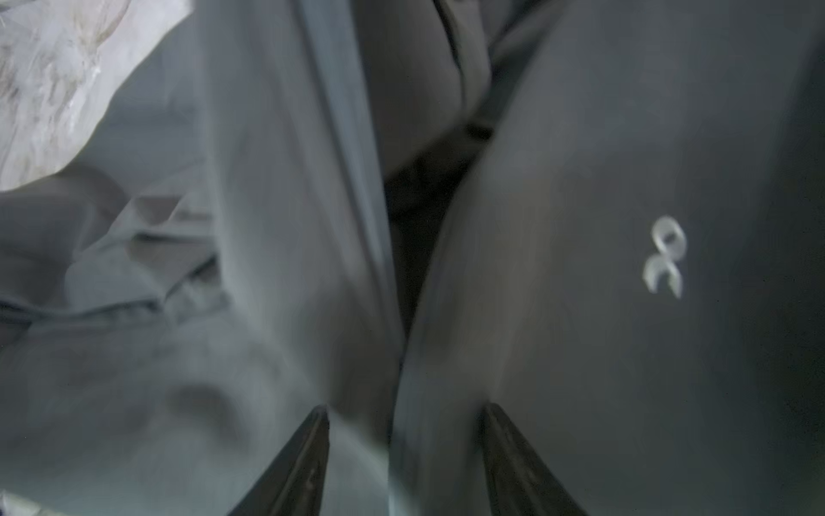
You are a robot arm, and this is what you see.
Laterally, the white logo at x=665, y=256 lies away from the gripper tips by 9.2 cm right.
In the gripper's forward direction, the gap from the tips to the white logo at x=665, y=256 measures 2.8 cm.
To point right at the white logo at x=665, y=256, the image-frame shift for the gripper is up.
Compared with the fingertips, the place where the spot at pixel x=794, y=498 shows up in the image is lower.
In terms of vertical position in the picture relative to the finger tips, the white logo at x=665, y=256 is further up.
